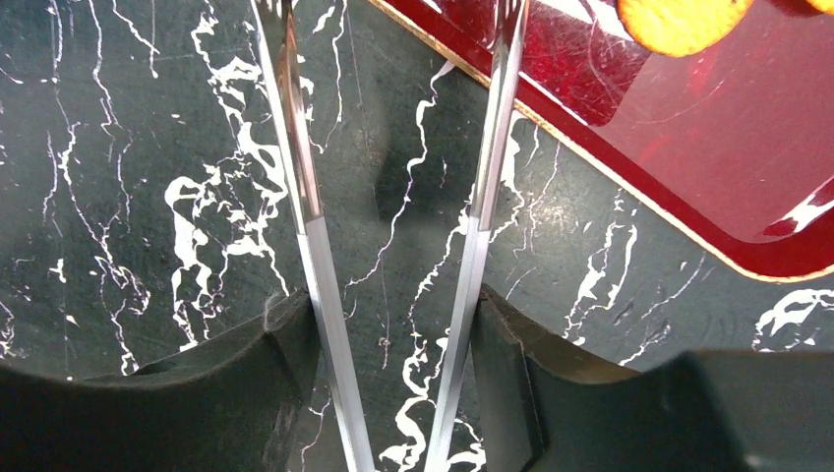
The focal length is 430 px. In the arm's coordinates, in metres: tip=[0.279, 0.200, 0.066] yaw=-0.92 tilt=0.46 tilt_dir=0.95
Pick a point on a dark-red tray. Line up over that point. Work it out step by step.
Dark-red tray: pixel (688, 128)
Where the gripper would land: (416, 229)
Error right in the picture ≈ 0.106 m
Error up in the picture ≈ 0.050 m
Picture right, in the arm's axes = (cos(yaw), sin(yaw)) = (cos(-0.92), sin(-0.92)) = (0.606, -0.796)
Picture up, in the arm's axes = (-sin(yaw), cos(yaw)) = (0.796, 0.606)
Move = error right × picture right + error up × picture up = 0.106 × (0.606, -0.796) + 0.050 × (0.796, 0.606) = (0.104, -0.054) m
Target = tip + move = (0.279, 0.200) + (0.104, -0.054) = (0.383, 0.146) m
Distance to move = √(0.104² + (-0.054)²) = 0.117 m
Already lined up (within 0.02 m)? 0.117 ≥ 0.02, so no
